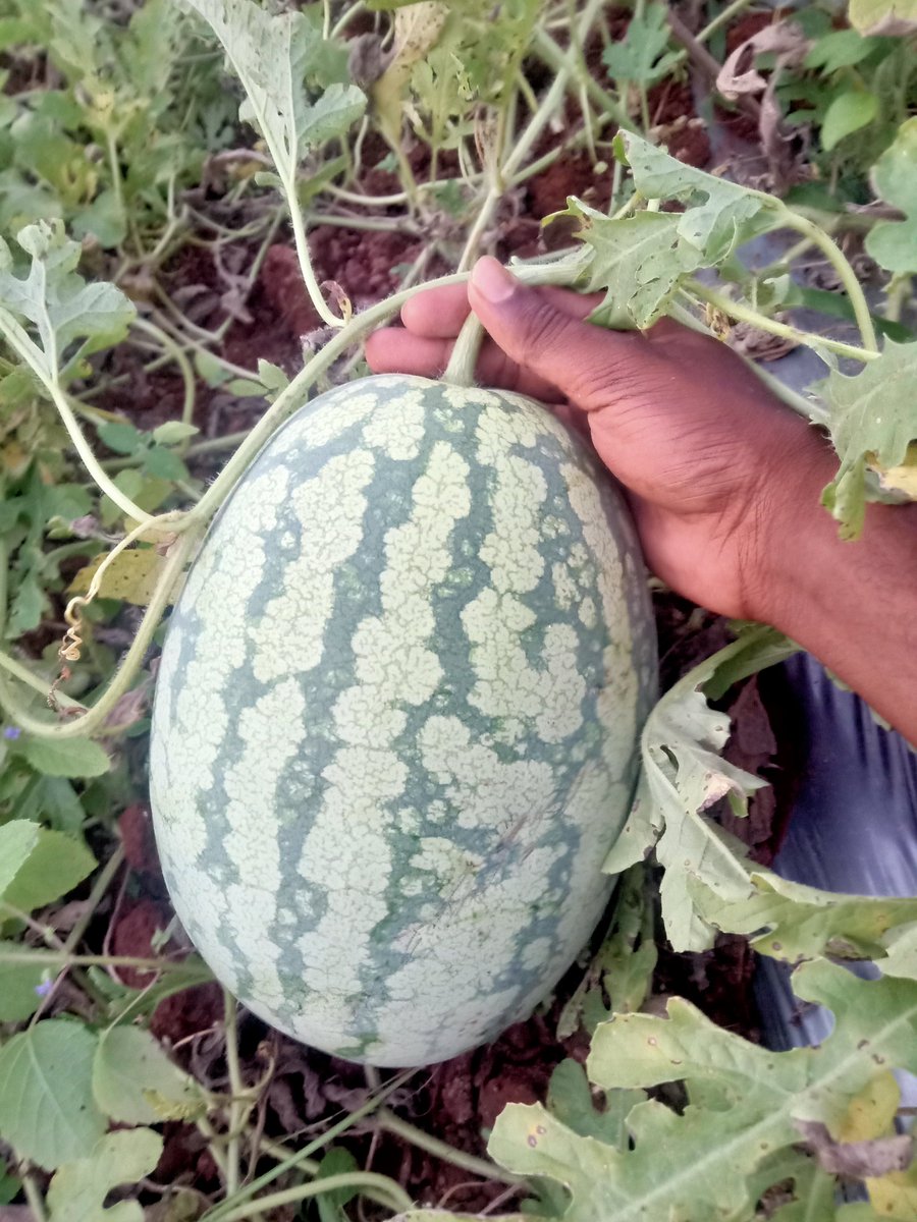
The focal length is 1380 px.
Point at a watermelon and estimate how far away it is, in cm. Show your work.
Pixel: (405, 717)
Opposite edges: (351, 1055), (448, 385)
Size in pixels = √((448 - 351)² + (1055 - 385)²) = 677 px
Real size ≈ 26.0 cm
Depth = focal length × real size / size in pixels = 1380 × 26.0 / 677 = 53.0 cm
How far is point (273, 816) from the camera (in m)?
0.523
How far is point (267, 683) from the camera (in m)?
0.521
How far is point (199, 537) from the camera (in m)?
0.570
